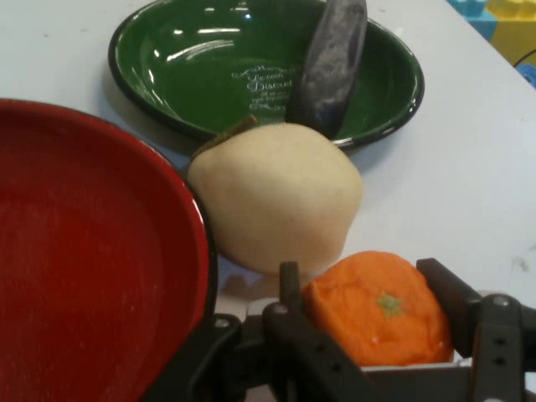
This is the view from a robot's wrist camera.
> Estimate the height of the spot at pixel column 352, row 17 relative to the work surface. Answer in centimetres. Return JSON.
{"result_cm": 5.1}
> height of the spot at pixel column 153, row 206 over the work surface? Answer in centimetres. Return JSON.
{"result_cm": 2.6}
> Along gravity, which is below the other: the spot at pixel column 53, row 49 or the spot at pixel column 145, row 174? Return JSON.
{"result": "spot at pixel column 53, row 49"}
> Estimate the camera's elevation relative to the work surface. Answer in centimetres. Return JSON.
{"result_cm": 21.3}
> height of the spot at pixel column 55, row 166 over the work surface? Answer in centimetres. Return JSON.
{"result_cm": 1.7}
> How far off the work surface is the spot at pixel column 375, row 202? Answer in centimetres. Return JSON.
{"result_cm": 0.0}
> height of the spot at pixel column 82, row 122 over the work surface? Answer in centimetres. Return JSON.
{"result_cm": 3.7}
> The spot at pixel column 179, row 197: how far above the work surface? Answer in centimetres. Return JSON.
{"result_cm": 4.2}
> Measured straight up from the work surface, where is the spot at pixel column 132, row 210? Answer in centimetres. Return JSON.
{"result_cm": 1.8}
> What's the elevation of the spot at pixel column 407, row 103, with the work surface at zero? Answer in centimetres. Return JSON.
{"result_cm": 2.9}
